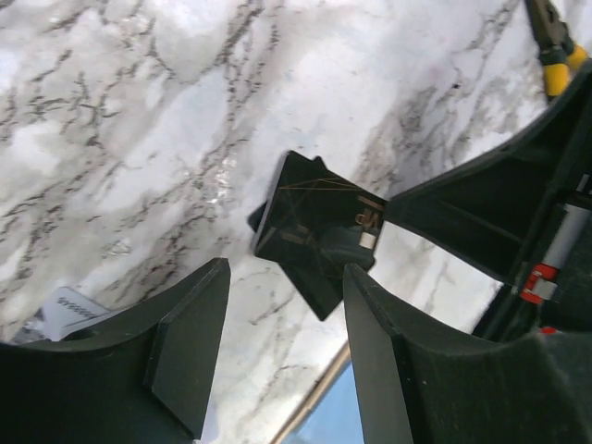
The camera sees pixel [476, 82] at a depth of 25.7 cm.
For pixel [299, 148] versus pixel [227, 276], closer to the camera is pixel [227, 276].
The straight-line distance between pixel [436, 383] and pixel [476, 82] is 26.5 cm.
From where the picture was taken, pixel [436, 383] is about 5.1 cm away.
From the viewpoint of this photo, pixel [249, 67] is 16.3 cm away.
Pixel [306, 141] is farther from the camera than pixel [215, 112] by 2.9 cm.
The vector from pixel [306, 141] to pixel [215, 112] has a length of 5.0 cm.
